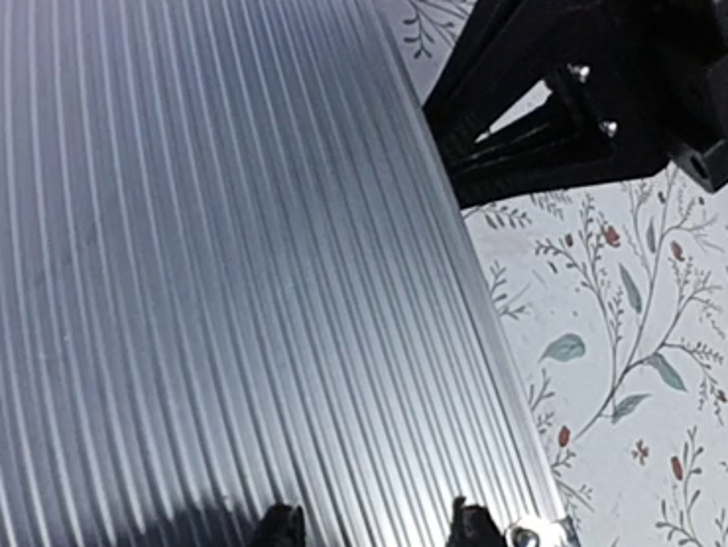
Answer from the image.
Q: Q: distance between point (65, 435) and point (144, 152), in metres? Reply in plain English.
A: The direct distance between point (65, 435) and point (144, 152) works out to 0.052m.
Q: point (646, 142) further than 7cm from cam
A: yes
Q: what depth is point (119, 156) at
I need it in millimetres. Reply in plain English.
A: Along the camera's viewing axis, point (119, 156) is 112mm out.
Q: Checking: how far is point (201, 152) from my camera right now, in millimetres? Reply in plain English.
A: In this image, the depth of point (201, 152) is roughly 122mm.
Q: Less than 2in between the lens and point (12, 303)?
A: no
